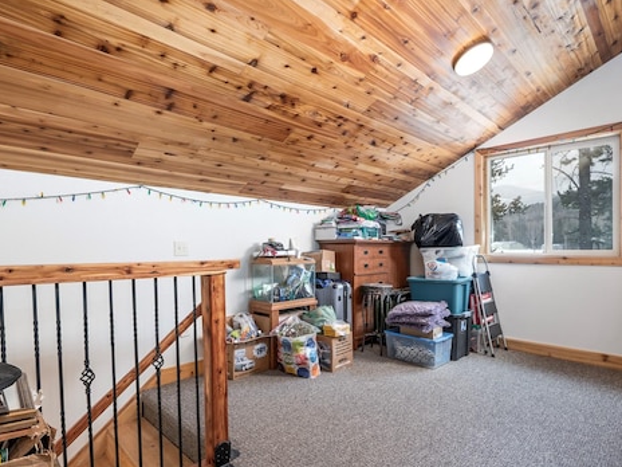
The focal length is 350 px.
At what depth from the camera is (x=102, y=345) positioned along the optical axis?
2.39m

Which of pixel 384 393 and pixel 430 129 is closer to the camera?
pixel 384 393

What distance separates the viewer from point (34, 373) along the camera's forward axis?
2.08 metres

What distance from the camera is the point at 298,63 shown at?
6.42 feet

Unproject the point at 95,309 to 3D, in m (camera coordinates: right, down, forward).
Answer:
(-1.53, 0.54, 2.34)

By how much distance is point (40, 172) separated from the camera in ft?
6.93

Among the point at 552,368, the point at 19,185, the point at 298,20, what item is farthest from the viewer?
the point at 552,368

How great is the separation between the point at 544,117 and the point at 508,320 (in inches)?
76.5

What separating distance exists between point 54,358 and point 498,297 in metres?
3.89

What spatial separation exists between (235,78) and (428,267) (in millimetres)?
2514

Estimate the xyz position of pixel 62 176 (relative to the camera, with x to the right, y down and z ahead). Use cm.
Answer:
(-166, -38, 220)

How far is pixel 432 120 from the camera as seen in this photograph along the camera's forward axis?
300 cm

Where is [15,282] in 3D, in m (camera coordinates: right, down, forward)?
(-0.99, 0.16, 1.08)

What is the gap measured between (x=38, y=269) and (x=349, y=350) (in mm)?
2466

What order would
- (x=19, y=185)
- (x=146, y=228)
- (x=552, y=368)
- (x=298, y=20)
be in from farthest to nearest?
(x=552, y=368) > (x=146, y=228) > (x=19, y=185) > (x=298, y=20)

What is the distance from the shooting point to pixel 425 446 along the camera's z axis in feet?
6.04

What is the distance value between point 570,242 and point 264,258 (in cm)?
278

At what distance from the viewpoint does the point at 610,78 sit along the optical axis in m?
3.19

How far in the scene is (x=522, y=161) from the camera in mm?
3719

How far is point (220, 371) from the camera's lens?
1662mm

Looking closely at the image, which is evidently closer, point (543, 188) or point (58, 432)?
point (58, 432)

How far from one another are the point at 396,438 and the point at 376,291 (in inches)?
67.7
